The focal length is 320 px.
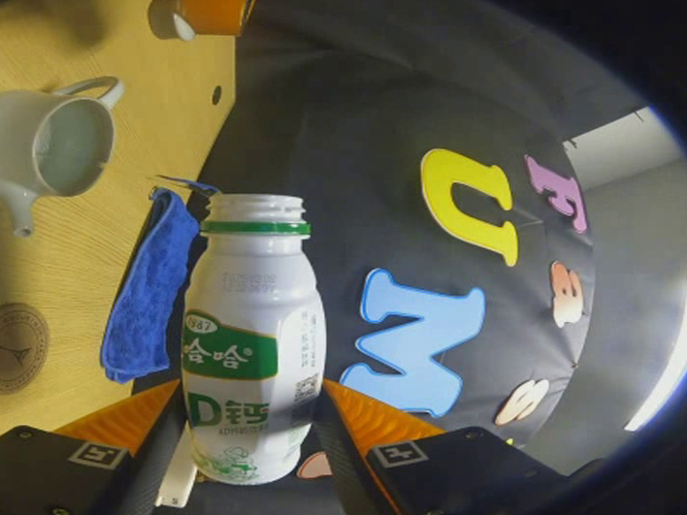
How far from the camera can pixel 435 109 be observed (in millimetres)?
708

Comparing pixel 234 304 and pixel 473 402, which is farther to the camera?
pixel 473 402

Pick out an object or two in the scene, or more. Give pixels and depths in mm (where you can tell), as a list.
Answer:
- lid (170, 16)
- teapot (27, 153)
- water bottle (253, 342)
- round coaster (8, 361): 102 mm

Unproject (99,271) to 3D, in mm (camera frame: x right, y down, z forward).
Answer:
(-207, 8, 217)

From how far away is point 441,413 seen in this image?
50.8cm

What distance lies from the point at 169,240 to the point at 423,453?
0.33m

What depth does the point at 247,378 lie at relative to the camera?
0.10m

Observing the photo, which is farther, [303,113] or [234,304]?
[303,113]

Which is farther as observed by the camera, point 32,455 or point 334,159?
point 334,159

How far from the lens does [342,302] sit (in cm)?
51.7

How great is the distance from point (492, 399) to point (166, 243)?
64.1 centimetres

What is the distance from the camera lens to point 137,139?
240 mm

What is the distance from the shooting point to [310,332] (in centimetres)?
11.1

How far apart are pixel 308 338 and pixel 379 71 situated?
2.733 feet

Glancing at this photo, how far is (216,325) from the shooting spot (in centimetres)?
9.4

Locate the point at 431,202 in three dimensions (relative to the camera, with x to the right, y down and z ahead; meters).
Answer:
(0.188, -0.130, 0.644)

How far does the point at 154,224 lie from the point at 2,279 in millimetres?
211

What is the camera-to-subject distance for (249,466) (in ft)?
0.34
